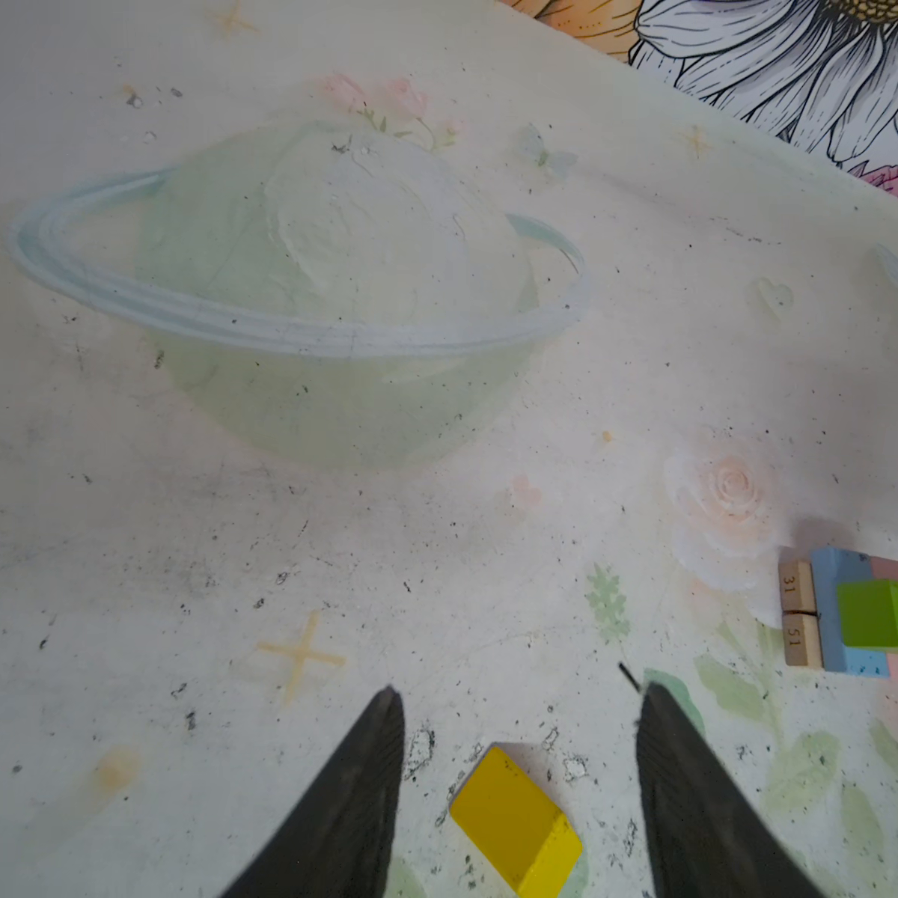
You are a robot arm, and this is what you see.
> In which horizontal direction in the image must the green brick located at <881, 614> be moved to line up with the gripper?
left
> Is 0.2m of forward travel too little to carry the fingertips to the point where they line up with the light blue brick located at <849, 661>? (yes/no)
No.
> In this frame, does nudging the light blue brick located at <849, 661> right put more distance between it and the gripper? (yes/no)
Yes.
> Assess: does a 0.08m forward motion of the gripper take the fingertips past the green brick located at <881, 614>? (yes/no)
No.
